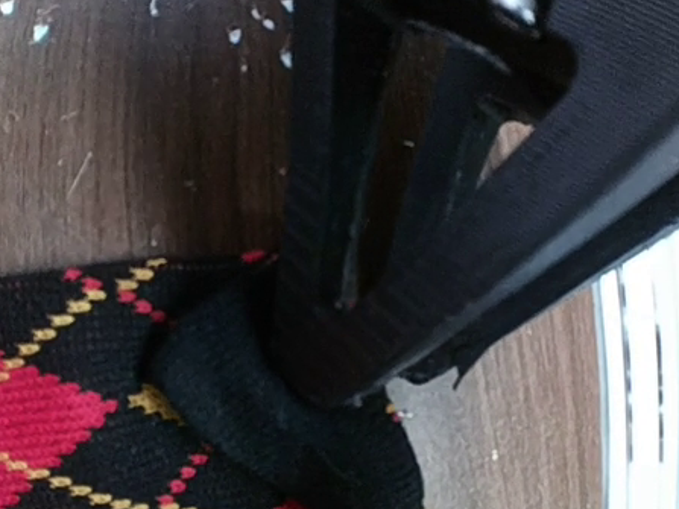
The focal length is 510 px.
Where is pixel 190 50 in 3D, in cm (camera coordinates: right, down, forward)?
(-3.1, -4.1, 9.6)

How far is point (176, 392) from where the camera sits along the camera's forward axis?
77 mm

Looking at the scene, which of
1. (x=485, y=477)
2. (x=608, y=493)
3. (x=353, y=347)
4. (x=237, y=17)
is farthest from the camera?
(x=608, y=493)

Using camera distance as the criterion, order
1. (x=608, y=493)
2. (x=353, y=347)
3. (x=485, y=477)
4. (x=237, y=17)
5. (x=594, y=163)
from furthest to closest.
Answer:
(x=608, y=493)
(x=485, y=477)
(x=237, y=17)
(x=353, y=347)
(x=594, y=163)

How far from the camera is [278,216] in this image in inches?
4.05

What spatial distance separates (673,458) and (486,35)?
21.6 cm

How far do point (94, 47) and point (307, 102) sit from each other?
0.05m

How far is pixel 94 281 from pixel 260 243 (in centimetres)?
3.4

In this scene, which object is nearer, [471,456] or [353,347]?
[353,347]

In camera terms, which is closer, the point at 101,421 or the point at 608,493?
the point at 101,421

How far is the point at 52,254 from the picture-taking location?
0.08 meters

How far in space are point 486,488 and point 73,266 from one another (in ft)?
0.37

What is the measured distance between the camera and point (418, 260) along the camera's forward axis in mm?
61

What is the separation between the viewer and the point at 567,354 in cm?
14.6

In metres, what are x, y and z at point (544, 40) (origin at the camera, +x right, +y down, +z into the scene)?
(0.020, -0.022, 0.046)

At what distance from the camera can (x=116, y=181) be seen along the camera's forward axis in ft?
0.28

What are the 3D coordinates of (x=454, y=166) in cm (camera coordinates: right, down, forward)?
(2.2, -1.7, 9.7)

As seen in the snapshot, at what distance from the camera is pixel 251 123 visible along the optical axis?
10.2cm

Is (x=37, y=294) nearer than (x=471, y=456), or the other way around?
(x=37, y=294)

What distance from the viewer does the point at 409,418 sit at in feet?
0.37

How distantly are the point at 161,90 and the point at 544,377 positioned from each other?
12.6cm

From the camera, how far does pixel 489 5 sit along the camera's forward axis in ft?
0.16

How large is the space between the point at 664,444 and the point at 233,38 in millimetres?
218
